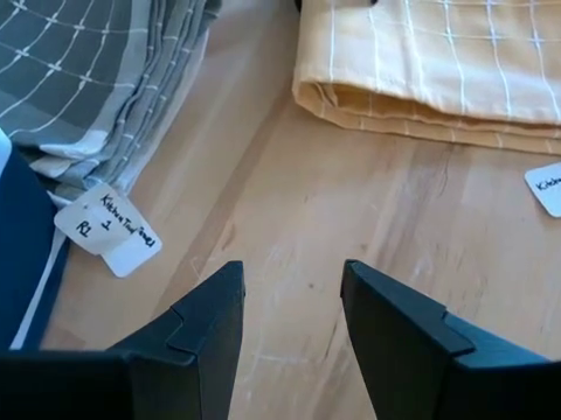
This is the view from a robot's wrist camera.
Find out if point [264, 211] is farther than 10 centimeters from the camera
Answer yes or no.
Yes
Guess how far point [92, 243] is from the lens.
21.9 centimeters
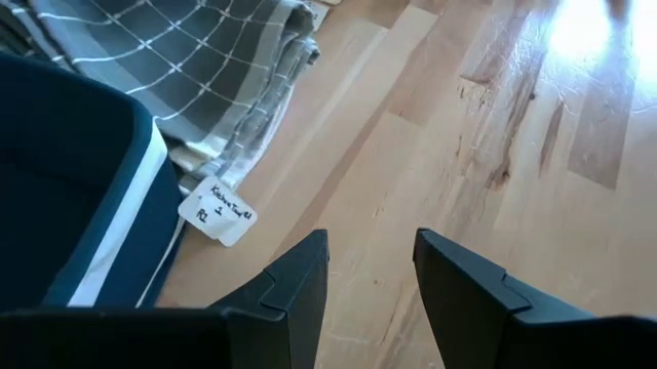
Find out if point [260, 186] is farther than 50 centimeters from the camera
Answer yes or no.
No
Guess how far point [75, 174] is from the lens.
25.9 centimeters
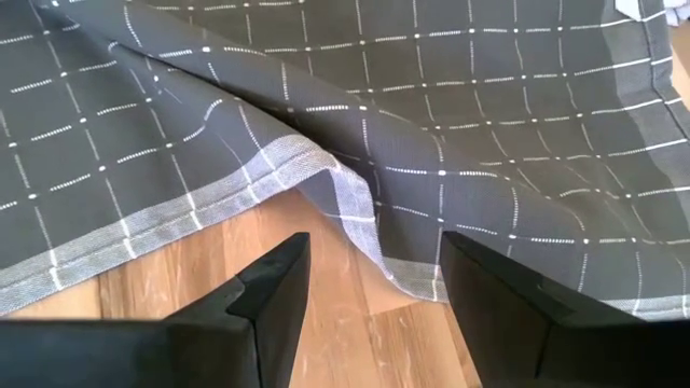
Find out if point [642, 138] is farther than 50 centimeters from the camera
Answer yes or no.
No
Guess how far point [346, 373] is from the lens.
17.0 centimeters
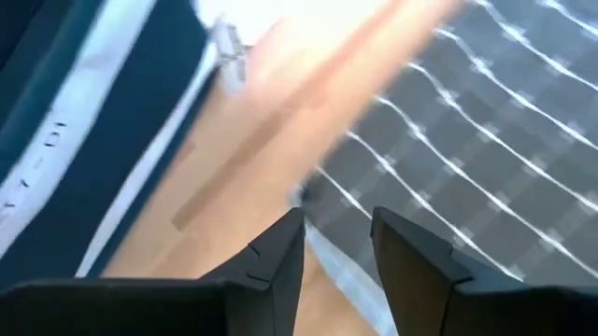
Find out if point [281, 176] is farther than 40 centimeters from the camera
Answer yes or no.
No
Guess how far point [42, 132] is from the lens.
14.4 centimeters
